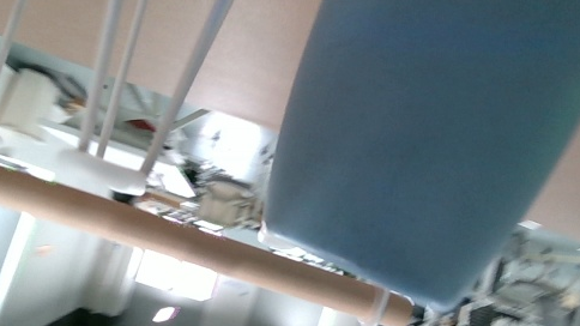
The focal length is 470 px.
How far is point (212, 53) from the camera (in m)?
0.42
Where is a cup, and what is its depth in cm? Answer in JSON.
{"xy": [448, 113], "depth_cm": 12.1}
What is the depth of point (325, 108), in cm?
13.2
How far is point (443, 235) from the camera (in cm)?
12.7
